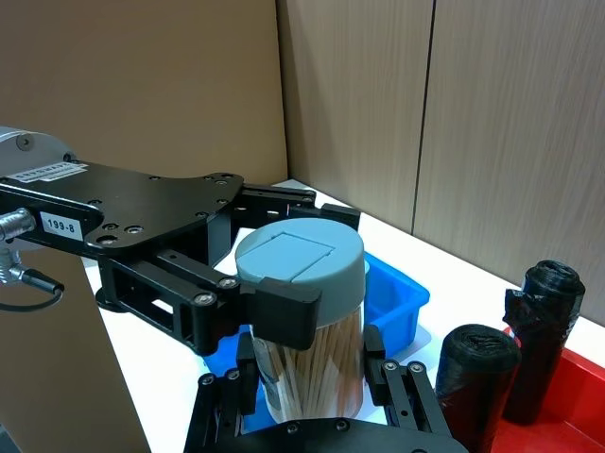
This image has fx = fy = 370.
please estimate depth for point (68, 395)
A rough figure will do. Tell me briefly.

From the viewpoint of this photo, point (68, 395) is 78 cm away.

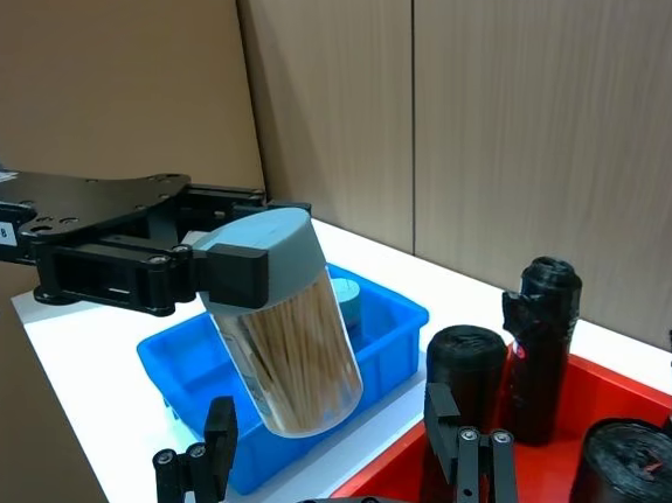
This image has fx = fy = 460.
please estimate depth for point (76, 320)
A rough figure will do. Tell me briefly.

From the viewpoint of this photo, point (76, 320) is 62 cm away.

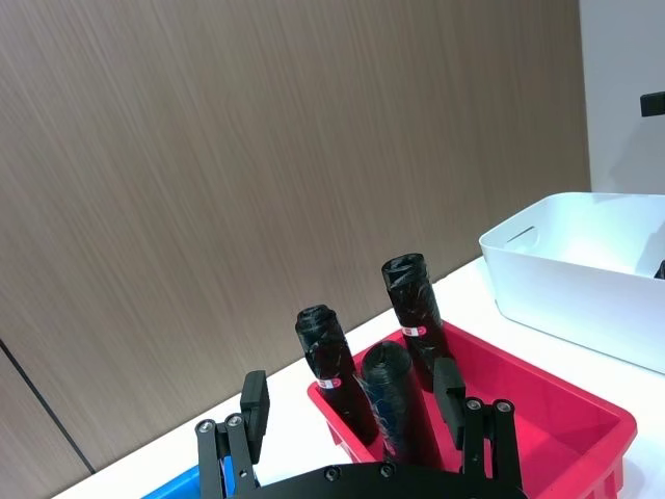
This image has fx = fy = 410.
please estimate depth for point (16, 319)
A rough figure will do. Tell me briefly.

From the viewpoint of this photo, point (16, 319) is 45 cm away.

